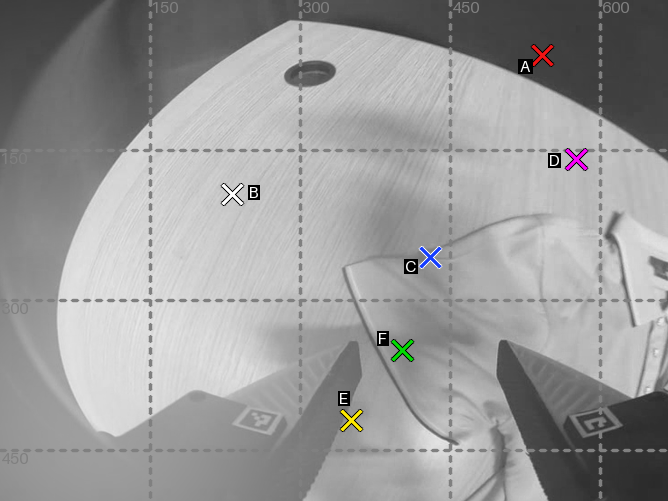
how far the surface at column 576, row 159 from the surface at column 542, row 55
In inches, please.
About 6.3 inches apart.
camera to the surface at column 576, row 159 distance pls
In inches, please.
Looks like 8.3 inches.
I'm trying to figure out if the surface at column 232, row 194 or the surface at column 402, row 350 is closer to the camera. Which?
It looks like the surface at column 402, row 350 is nearer.
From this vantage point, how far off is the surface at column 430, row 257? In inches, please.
It's 7.6 inches away.
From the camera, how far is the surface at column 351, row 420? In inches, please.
Close to 6.4 inches.
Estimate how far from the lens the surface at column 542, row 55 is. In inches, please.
The camera is 7.8 inches from the surface at column 542, row 55.
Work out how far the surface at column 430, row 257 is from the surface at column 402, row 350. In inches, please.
3.0 inches or so.
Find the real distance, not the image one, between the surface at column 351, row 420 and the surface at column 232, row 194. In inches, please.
7.8 inches or so.
